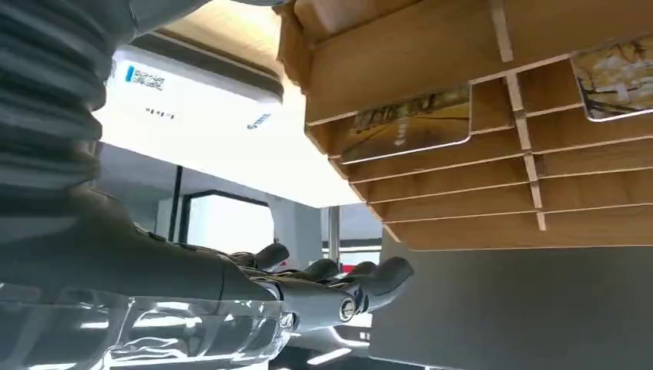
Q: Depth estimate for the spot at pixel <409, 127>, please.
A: 138 mm
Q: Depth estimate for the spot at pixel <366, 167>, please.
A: 209 mm
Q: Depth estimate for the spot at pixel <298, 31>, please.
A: 184 mm
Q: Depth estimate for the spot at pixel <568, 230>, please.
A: 205 mm
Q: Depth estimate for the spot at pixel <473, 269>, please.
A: 326 mm
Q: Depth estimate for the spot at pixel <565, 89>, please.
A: 140 mm
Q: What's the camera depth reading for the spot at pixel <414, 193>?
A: 213 mm
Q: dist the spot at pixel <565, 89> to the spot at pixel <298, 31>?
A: 133 mm
